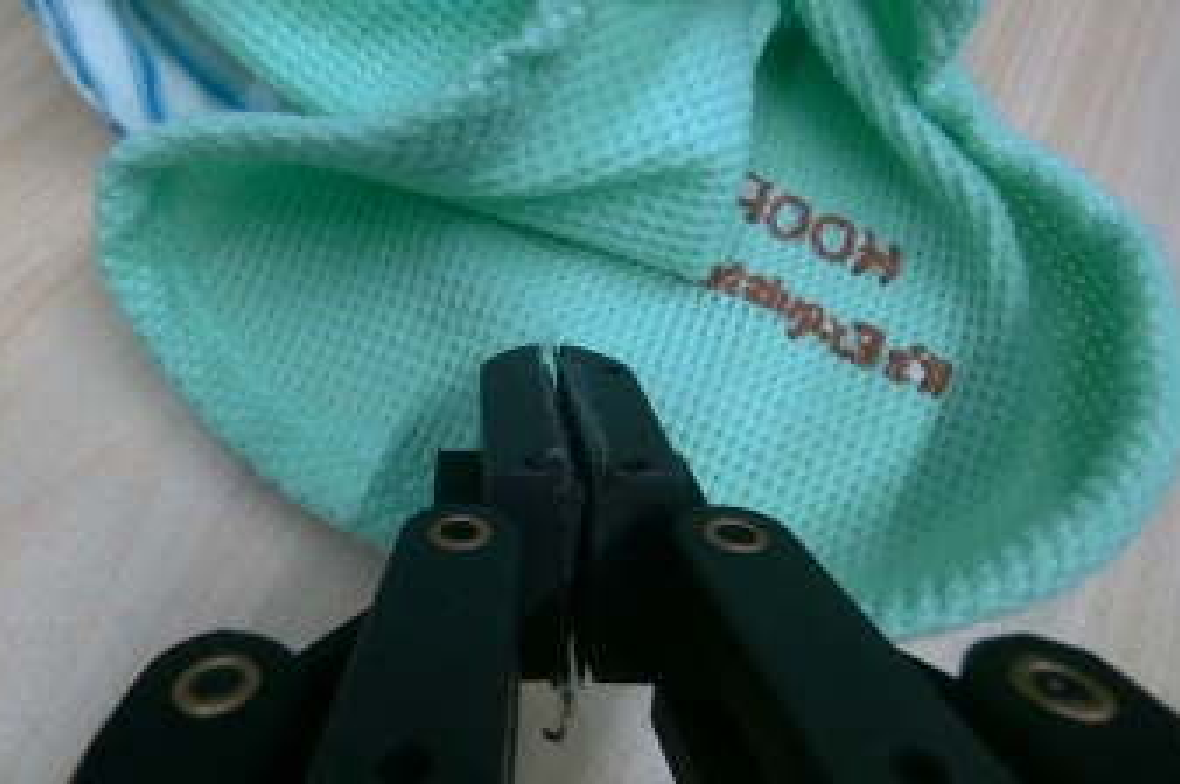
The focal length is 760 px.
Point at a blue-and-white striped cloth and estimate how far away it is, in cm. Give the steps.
Position in the image: (145, 68)
Opposite edges: (83, 92), (160, 2)
Size in the image = sqrt((160 - 83)^2 + (92 - 2)^2) = 118 px
Real size: about 1.6 cm
Distance from the camera = focal length * real size / size in the image = 760 * 1.6 / 118 = 10.3 cm
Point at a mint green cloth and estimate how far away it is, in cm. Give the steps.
Position in the image: (702, 180)
Opposite edges: (110, 290), (1174, 290)
Size in the image = 1174 - 110 = 1064 px
Real size: about 13.0 cm
Distance from the camera = focal length * real size / size in the image = 760 * 13.0 / 1064 = 9.3 cm
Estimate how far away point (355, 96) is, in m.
0.103
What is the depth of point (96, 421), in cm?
11.1
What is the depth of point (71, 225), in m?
0.122
